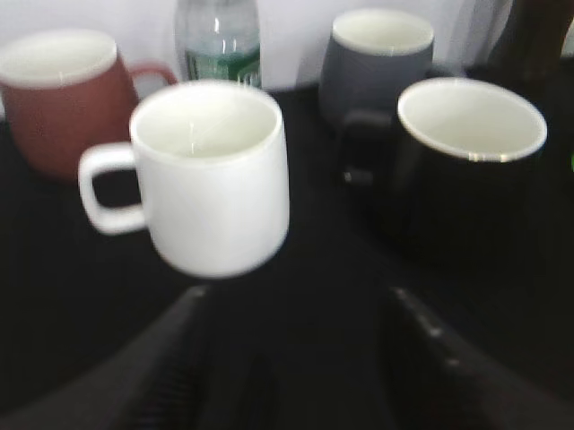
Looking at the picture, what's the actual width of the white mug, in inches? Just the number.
4.4
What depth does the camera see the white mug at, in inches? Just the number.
8.8
